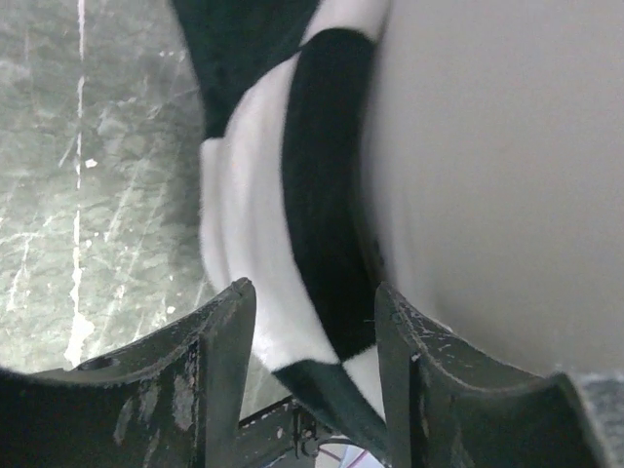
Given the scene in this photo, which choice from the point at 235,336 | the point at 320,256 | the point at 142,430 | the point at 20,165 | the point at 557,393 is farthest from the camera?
the point at 20,165

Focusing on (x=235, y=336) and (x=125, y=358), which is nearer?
(x=125, y=358)

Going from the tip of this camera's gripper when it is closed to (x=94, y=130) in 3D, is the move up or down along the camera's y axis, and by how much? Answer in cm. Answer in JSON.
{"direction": "up", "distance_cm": 9.7}

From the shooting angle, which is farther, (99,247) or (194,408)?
(99,247)

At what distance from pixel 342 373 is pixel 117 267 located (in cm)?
22.6

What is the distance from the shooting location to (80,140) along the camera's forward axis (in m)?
0.317

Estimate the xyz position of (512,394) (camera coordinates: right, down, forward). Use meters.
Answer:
(0.021, 0.016, 0.042)

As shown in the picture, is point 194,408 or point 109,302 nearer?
point 194,408

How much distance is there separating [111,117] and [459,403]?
354 millimetres

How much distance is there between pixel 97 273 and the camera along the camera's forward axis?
32.9 cm

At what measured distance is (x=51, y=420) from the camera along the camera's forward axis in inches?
1.84

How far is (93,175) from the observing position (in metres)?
0.325

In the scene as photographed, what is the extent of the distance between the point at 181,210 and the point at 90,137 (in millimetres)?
99

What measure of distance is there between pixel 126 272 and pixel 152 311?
43 millimetres

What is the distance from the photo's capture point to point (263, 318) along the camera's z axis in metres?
0.218

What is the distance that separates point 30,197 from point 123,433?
0.953ft

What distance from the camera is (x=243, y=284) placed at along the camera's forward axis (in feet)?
0.442

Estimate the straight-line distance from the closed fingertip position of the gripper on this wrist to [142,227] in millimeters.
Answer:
256

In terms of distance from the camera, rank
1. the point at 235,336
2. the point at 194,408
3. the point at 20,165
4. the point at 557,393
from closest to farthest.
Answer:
the point at 557,393 < the point at 194,408 < the point at 235,336 < the point at 20,165

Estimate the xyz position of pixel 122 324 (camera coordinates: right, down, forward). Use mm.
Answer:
(-153, 73, 345)

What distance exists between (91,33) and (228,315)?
0.309 meters

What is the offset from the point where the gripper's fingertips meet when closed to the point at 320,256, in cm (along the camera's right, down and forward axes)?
(0.3, -0.8, 4.0)

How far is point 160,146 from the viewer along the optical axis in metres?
0.374

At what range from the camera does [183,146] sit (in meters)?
0.394

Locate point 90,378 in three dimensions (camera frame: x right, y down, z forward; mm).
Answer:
(-33, 22, 64)

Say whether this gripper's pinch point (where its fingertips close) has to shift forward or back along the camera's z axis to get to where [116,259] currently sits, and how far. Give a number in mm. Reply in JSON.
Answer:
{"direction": "forward", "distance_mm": 191}

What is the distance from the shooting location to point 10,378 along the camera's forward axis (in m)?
0.041
